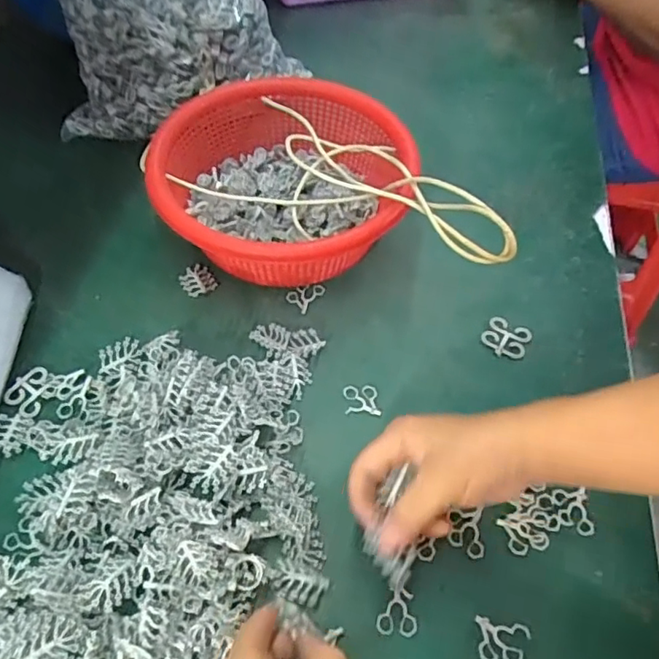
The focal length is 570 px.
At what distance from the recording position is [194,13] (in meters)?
0.540

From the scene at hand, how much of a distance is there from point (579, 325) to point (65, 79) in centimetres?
61.9

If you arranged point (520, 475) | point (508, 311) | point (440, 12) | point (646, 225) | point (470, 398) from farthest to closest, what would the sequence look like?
point (646, 225), point (440, 12), point (508, 311), point (470, 398), point (520, 475)

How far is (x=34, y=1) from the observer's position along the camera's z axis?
2.162 ft

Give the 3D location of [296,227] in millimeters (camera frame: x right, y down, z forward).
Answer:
(-29, -88, 495)

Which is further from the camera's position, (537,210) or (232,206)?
(537,210)

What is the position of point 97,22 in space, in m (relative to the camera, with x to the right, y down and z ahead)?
(-0.227, -0.299, 0.555)

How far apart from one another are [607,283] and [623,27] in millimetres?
493

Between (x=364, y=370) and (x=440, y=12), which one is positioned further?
(x=440, y=12)

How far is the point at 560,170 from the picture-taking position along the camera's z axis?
0.597 m

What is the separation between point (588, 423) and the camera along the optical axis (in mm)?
320

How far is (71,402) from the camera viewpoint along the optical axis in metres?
0.436

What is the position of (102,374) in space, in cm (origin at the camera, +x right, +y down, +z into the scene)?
(-18.1, 3.6, 45.4)

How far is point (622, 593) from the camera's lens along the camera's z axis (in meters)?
0.374

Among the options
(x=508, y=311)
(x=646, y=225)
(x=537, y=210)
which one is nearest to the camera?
(x=508, y=311)

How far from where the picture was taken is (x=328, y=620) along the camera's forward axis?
357 mm

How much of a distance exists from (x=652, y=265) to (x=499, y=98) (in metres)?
0.626

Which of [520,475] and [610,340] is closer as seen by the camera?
[520,475]

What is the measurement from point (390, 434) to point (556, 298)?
0.807 feet

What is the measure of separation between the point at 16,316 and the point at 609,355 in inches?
19.62

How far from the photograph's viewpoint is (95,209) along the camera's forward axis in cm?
56.4

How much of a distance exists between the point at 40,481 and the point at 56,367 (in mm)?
98

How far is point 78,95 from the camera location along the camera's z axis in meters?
0.655
